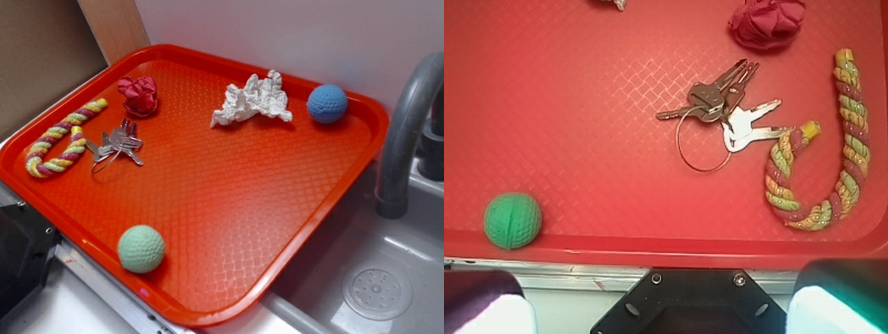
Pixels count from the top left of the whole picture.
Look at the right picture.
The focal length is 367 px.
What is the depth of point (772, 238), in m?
0.26
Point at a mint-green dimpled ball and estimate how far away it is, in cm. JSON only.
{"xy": [513, 220], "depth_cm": 23.8}
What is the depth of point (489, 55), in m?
0.28
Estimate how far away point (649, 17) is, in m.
0.28
